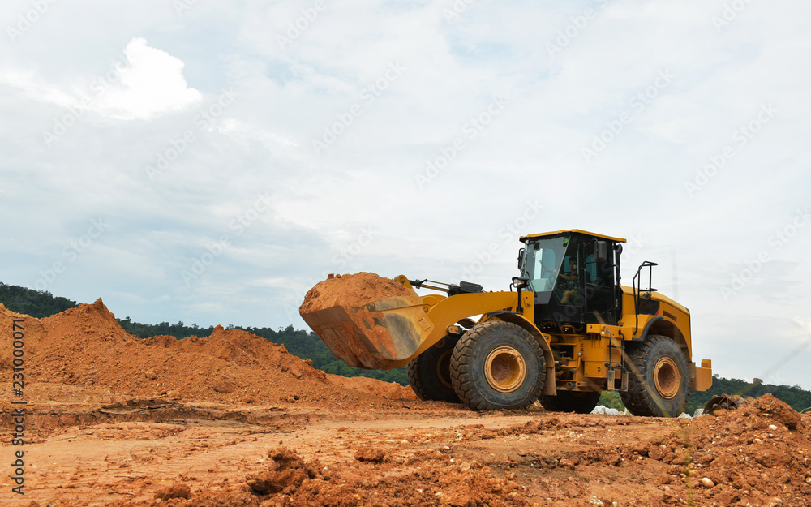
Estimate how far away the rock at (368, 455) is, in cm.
541.4
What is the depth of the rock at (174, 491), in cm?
424.2
